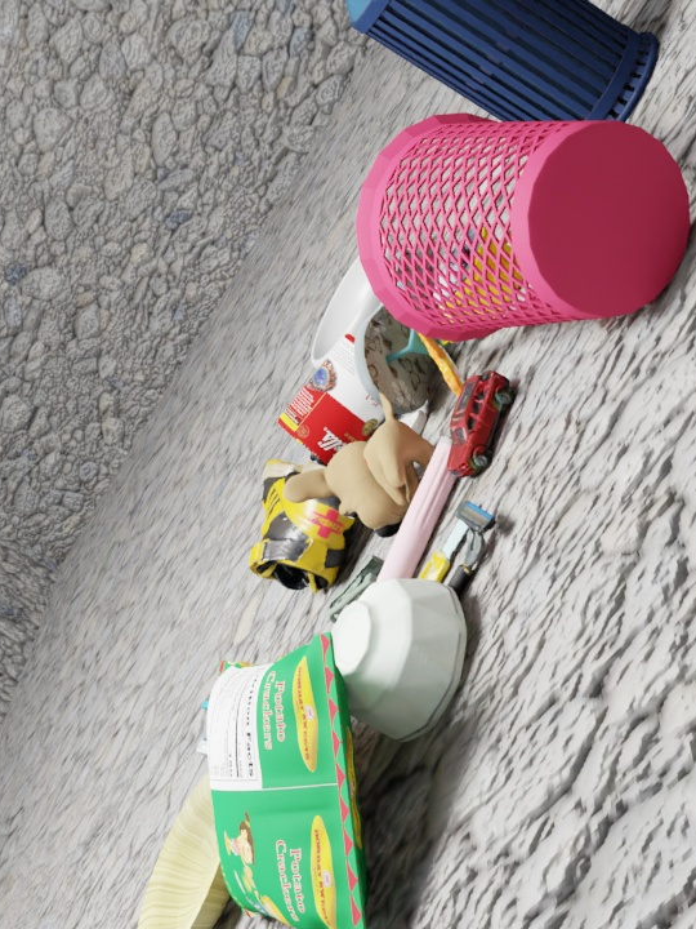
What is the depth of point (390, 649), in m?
0.803
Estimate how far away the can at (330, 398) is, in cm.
121.6
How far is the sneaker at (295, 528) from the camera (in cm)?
119.9
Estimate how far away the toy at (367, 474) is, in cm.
103.7
